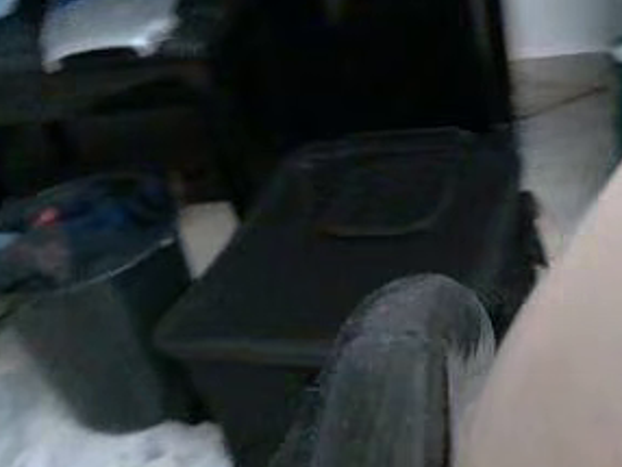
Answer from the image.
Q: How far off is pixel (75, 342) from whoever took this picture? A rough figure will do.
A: 42 in
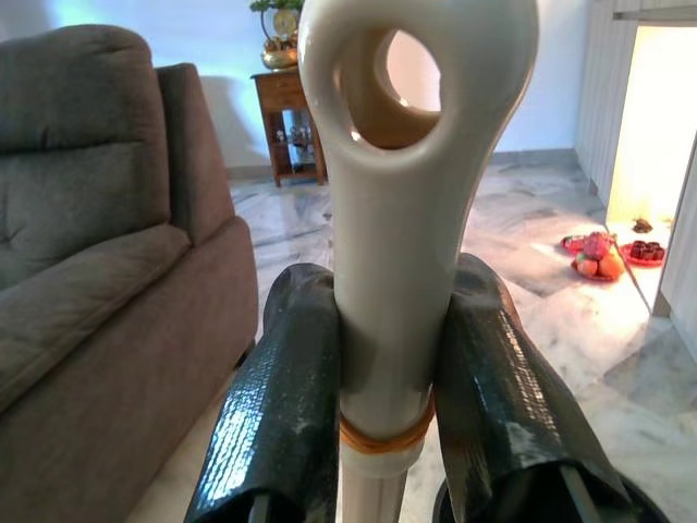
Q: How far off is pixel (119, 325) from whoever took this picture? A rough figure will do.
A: 33 in
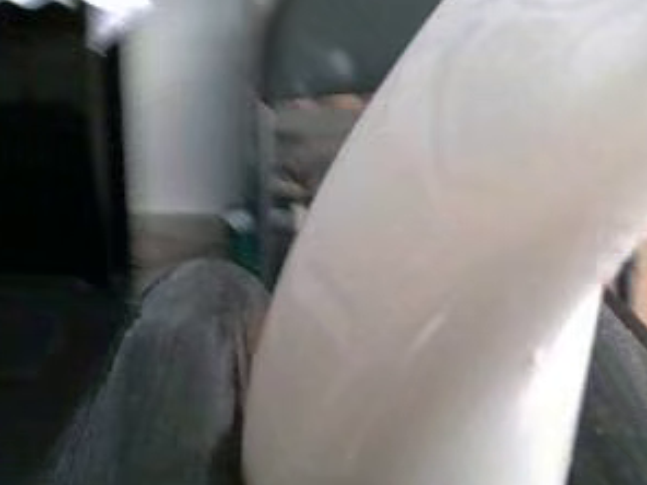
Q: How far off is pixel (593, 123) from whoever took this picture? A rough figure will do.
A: 3 in
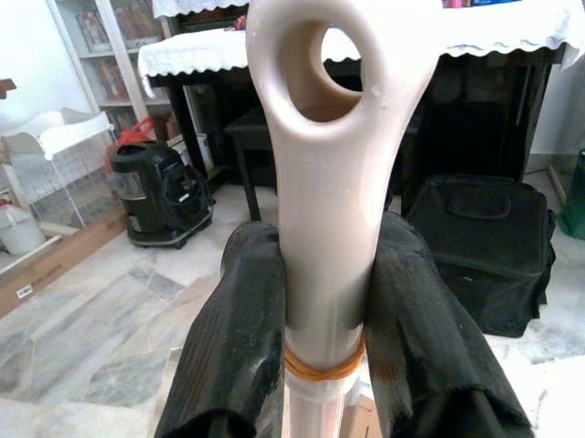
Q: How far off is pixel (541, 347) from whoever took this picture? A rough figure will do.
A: 35 in
